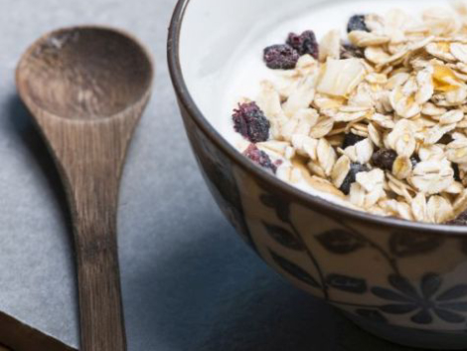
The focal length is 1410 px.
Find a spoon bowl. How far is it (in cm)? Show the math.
Pixel: (84, 73)
Opposite edges: (17, 75), (151, 71)
Span in the image = √((151 - 17)² + (75 - 71)²) = 134 px
Real span ≈ 3.9 cm
Depth = focal length · real span / span in the image = 1410 · 3.9 / 134 = 41.0 cm
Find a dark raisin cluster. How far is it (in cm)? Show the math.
Pixel: (291, 51)
Opposite edges: (264, 63), (316, 39)
Span in the image = √((316 - 264)² + (63 - 39)²) = 57 px
Real span ≈ 1.4 cm
Depth = focal length · real span / span in the image = 1410 · 1.4 / 57 = 34.6 cm
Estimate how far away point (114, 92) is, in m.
0.408
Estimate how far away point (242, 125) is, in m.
0.330
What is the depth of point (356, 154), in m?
0.319
